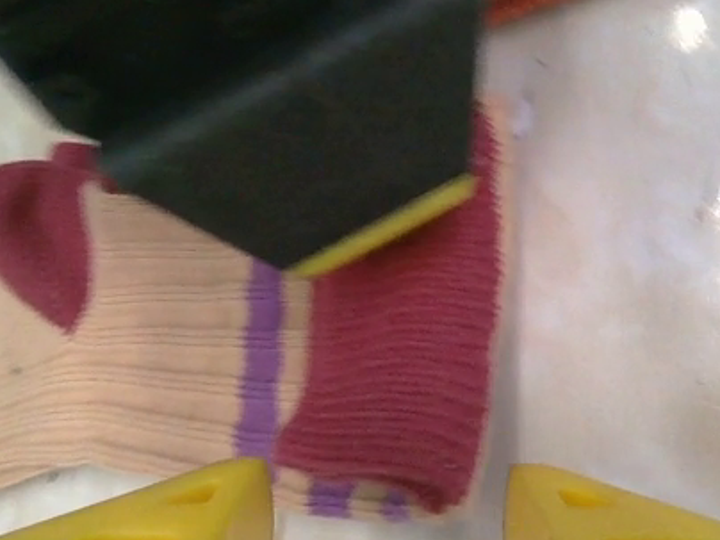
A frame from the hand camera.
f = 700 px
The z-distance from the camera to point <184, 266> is 18.6 centimeters.
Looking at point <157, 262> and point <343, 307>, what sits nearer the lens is point <343, 307>.
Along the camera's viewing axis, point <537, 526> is 7.8 centimeters out.
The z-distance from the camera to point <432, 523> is 15.0 centimeters.
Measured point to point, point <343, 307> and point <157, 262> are 6.8 centimeters apart.
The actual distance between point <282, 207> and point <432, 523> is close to 8.0 centimeters.
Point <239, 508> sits 7.9 centimeters from the camera.
